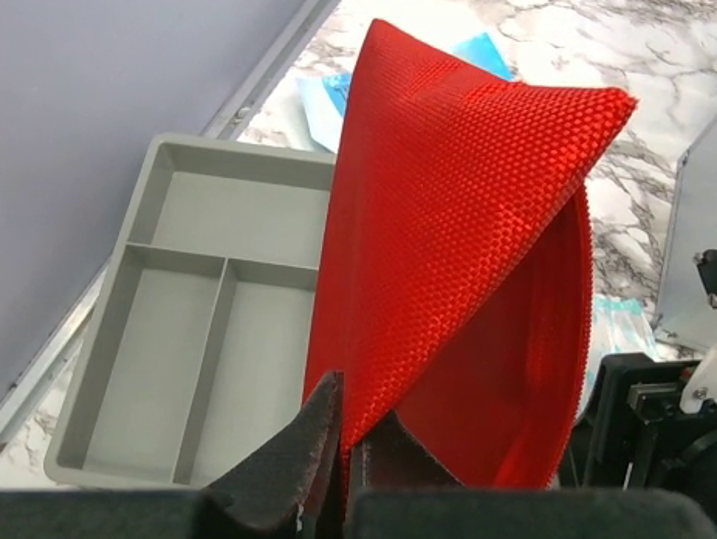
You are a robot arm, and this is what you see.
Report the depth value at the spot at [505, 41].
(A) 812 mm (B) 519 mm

B

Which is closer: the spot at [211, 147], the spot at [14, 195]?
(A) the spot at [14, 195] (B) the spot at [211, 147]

A

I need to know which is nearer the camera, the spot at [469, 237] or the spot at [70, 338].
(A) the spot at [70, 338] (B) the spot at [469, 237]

B

